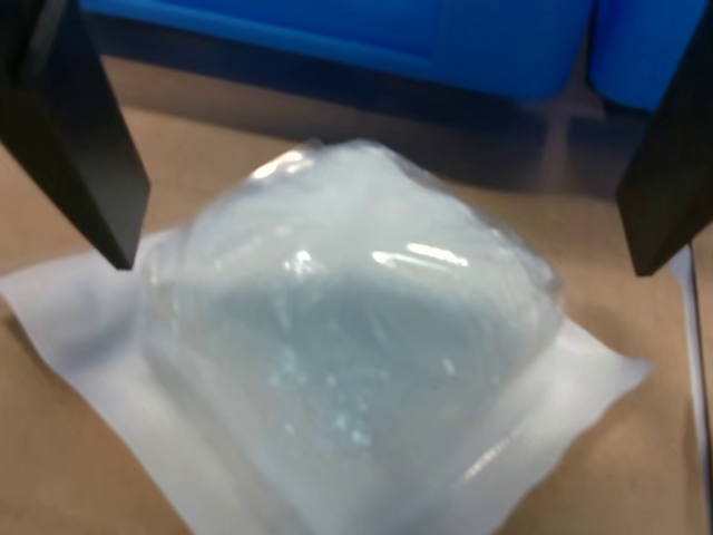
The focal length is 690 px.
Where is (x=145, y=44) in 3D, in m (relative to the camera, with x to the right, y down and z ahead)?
(-0.060, -0.062, 0.195)

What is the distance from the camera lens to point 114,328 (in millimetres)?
118

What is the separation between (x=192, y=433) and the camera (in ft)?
0.331

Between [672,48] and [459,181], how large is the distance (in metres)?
0.051

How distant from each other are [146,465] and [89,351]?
2.4cm

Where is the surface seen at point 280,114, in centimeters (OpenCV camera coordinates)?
(-2.0, -3.8, 17.4)

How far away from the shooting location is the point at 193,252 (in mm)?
98

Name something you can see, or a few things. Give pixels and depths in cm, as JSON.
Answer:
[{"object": "cotton packet", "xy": [344, 356], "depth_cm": 8.9}]

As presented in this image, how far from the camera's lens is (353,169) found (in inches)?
4.41

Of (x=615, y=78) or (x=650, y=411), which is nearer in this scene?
(x=650, y=411)

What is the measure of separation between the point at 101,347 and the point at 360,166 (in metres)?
0.052

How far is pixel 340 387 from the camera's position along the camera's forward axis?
87 mm

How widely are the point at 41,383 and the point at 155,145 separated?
68 millimetres

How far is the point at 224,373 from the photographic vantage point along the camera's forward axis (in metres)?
0.091

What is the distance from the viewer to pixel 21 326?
0.121 meters

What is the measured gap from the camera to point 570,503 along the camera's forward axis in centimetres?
10.4

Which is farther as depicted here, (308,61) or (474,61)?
(308,61)

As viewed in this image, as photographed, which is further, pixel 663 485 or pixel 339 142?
pixel 339 142
